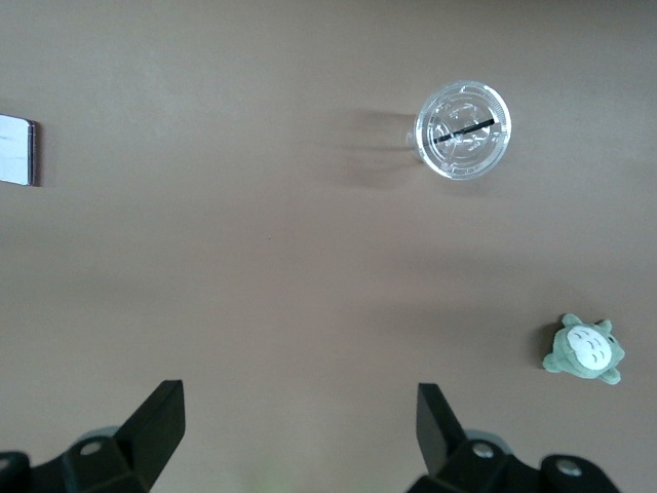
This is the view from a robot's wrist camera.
Prompt: Give the 3D distance separating the grey-green plush at (583, 350) and the spot at (81, 61). Answer in a sentence.
Response: They're about 30.6 inches apart.

Prompt: From the camera's point of view, is the grey-green plush at (583, 350) more than 30 inches away? Answer yes or no.
Response: no

Prompt: quick q: the phone at (17, 150) farther from cam than the spot at (551, 410)? Answer yes or no.
Response: no

Prompt: Estimate how far from the lens the spot at (81, 61) is. Answer in a sentence.
Response: The camera is 20.2 inches from the spot at (81, 61).

Prompt: The spot at (413, 378) vs the spot at (445, 21): how much deeper into the scene is the first? Tell me briefly.
Response: Approximately 4.1 inches.

Prompt: What's the depth to the spot at (224, 265)? Answer in a sentence.
Response: The camera is 22.6 inches from the spot at (224, 265).

